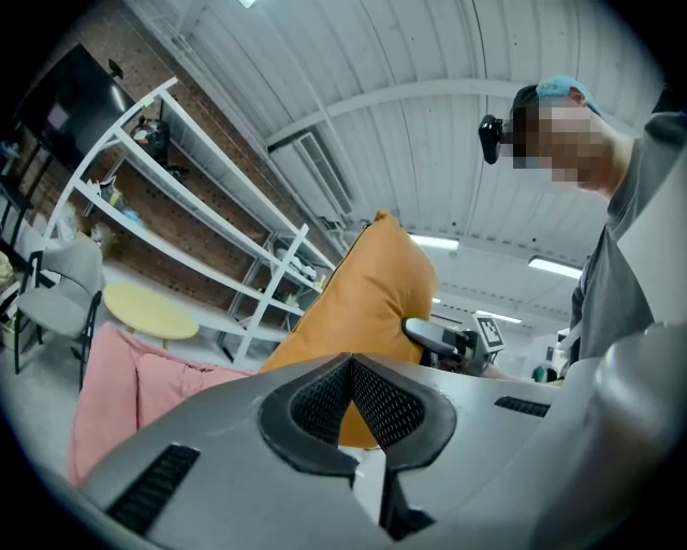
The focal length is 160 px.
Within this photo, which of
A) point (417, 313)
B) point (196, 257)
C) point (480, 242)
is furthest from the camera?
point (480, 242)

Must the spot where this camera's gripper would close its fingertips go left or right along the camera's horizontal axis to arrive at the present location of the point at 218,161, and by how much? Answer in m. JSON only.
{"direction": "left", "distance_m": 1.105}

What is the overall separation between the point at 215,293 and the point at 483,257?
3983 millimetres

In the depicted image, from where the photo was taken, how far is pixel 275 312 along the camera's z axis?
249.2 cm

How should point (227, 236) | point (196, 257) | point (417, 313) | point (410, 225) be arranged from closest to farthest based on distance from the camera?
point (417, 313) → point (196, 257) → point (227, 236) → point (410, 225)

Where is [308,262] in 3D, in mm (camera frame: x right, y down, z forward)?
(-672, -222, 2764)

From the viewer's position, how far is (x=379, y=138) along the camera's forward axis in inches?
54.00

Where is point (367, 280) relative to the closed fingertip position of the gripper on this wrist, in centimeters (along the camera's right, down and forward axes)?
(1.6, -4.7, 8.5)

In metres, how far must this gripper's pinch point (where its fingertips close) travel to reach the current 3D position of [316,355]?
0.06

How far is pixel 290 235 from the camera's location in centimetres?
201.8

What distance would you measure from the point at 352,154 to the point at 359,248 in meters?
2.02

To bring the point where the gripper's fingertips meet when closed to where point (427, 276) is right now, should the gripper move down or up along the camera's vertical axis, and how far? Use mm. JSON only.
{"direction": "up", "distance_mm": 51}

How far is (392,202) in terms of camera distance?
7.059 ft

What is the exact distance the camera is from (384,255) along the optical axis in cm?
22.2

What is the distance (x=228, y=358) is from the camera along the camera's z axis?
1481 millimetres

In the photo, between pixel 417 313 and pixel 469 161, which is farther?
pixel 469 161

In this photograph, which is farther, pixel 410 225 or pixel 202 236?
pixel 410 225

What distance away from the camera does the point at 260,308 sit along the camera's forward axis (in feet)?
5.21

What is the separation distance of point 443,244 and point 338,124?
1891 mm

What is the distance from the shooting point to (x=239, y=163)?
1544 millimetres

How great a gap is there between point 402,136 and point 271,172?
1.74 meters

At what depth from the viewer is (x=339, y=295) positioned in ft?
0.60

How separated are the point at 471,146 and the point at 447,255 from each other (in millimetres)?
1957

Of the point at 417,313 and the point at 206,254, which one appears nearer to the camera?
the point at 417,313

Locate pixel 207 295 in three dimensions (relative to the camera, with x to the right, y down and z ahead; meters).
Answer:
(-1.672, 0.246, 1.590)

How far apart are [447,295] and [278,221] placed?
4.00 meters

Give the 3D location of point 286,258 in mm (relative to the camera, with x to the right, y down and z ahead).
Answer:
(-690, -192, 1757)
